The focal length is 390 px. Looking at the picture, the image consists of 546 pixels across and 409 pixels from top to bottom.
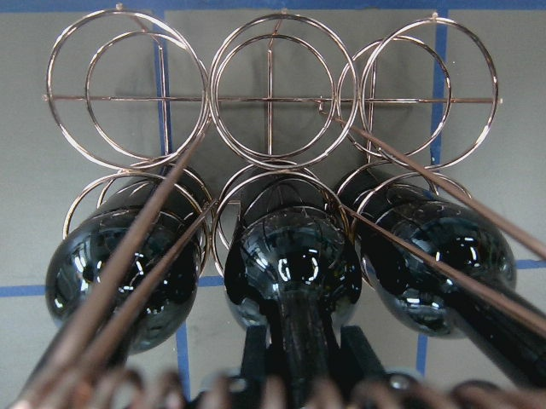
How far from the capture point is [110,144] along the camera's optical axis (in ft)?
1.081

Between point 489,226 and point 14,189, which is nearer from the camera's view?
point 489,226

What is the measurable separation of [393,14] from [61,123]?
28.4 centimetres

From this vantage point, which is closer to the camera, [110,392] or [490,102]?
[110,392]

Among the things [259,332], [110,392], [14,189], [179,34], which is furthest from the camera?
[14,189]

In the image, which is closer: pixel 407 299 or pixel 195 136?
pixel 407 299

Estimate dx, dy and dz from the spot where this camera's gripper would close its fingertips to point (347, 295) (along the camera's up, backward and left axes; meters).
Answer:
(0.016, -0.028, -0.022)

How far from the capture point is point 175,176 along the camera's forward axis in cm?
27.1

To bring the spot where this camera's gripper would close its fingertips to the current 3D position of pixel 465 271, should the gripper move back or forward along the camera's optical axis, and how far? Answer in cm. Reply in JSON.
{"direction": "forward", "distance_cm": 2.4}

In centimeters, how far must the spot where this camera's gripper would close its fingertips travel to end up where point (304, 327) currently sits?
2.1

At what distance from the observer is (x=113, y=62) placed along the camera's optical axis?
0.315 meters

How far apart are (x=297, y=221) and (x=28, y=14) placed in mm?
277

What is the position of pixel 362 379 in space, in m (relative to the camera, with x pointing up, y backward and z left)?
(-0.052, -0.115, -0.024)

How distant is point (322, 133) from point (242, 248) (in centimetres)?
16.8

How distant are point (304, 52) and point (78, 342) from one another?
272 millimetres

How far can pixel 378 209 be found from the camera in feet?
0.824

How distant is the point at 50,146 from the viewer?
12.82 inches

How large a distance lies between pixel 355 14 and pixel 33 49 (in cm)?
25.8

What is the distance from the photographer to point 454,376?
40.6 cm

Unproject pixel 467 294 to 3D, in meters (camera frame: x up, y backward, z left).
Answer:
(-0.042, -0.178, -0.085)

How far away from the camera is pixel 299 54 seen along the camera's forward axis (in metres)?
0.324

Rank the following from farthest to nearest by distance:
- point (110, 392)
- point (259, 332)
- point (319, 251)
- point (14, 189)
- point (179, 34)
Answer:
point (14, 189)
point (179, 34)
point (319, 251)
point (259, 332)
point (110, 392)

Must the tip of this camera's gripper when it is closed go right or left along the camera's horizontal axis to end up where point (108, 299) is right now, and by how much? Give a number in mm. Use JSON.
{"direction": "left", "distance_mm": 77}

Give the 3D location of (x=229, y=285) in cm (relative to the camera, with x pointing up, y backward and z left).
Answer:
(-4.2, -19.9, 2.4)

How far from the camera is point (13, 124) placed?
32.0 cm

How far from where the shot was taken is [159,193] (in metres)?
0.233

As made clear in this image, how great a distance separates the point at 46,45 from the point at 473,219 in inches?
12.96
